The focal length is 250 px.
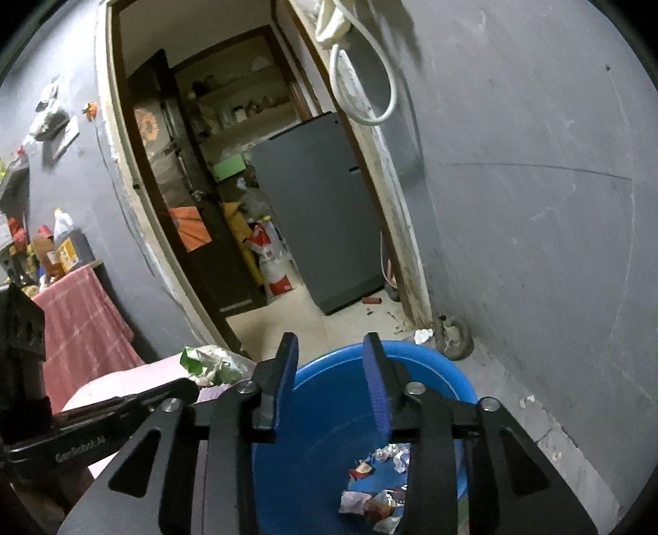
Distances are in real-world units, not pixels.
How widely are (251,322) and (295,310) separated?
306 millimetres

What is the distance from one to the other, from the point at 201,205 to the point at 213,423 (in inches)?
61.47

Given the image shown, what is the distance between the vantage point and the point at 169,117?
1140 mm

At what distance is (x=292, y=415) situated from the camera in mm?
310

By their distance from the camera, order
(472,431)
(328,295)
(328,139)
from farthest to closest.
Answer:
(328,295), (328,139), (472,431)

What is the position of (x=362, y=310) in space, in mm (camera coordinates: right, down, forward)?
(167, 169, 1168)

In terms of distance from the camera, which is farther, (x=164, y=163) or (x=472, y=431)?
(x=164, y=163)

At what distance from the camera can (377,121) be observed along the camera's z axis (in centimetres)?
52.7

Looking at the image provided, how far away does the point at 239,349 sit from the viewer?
916mm

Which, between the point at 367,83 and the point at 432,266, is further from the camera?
the point at 432,266

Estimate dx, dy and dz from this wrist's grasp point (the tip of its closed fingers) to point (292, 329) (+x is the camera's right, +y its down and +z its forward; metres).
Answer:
(-0.174, 0.242, 1.124)

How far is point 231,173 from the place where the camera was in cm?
157.3

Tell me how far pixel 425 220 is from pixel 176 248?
0.801 metres

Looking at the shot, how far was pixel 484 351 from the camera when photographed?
2.250ft

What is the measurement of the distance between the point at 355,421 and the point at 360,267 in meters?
0.849

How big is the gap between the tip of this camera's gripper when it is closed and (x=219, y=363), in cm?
9.5

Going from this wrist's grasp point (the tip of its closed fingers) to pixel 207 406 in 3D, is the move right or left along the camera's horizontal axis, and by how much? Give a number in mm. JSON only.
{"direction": "left", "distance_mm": 43}

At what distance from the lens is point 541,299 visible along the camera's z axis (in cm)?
37.5

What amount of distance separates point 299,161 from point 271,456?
3.250ft

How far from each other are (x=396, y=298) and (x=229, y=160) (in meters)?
1.439

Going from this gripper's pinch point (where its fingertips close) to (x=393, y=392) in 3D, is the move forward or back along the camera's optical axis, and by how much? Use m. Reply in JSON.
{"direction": "back", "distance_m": 0.053}

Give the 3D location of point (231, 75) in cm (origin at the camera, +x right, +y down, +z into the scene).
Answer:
(-75.9, -158.2, 144.8)

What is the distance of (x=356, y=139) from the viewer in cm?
67.6

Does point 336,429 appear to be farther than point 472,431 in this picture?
Yes

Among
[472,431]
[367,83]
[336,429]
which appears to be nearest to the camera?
[472,431]

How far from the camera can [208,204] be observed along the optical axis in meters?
1.369

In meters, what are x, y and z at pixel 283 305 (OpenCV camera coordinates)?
(-0.262, 0.193, 1.526)
